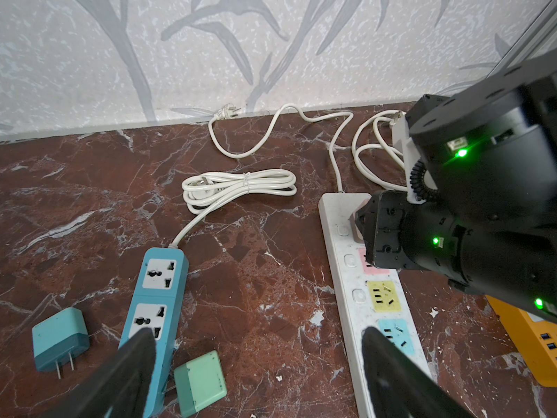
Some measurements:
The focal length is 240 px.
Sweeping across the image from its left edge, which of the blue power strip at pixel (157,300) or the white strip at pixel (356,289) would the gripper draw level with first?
the blue power strip
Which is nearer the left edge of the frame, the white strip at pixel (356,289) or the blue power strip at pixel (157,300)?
the blue power strip
